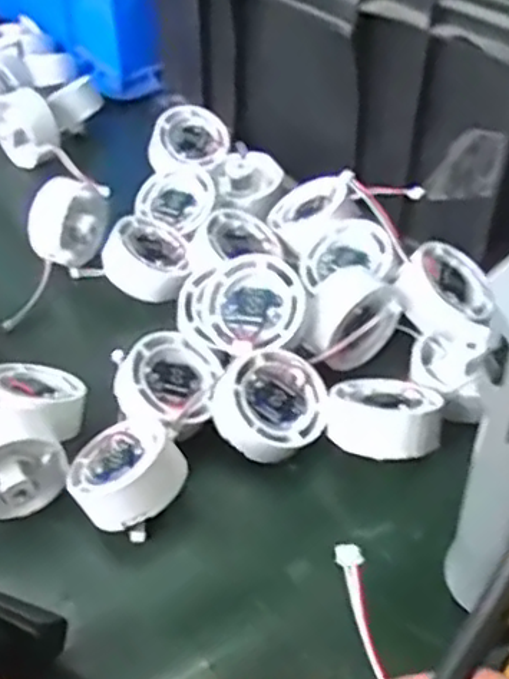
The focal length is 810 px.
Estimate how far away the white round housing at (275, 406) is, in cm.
42.4
